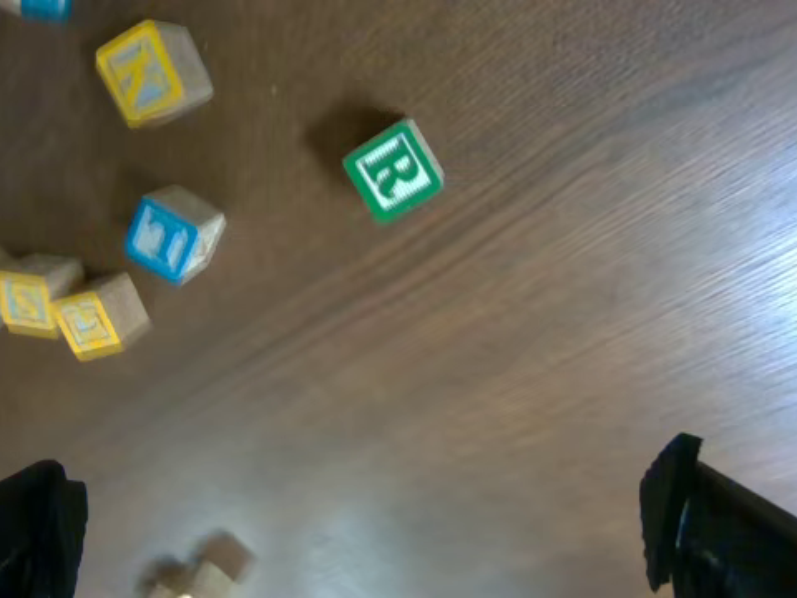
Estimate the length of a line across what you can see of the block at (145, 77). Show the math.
Physical size ≈ 4.0 cm
Endpoints: (113, 95), (194, 50)
Size in the image = √((194 - 113)² + (95 - 50)²) = 93 px
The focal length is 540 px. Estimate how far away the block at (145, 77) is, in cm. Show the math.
Distance = focal length · physical size / size in the image = 540 · 4.0 / 93 = 23.2 cm
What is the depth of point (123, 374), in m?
0.323
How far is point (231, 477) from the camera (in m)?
0.335
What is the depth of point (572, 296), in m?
0.251
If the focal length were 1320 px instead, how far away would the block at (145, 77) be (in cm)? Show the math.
Distance = focal length · physical size / size in the image = 1320 · 4.0 / 93 = 56.8 cm
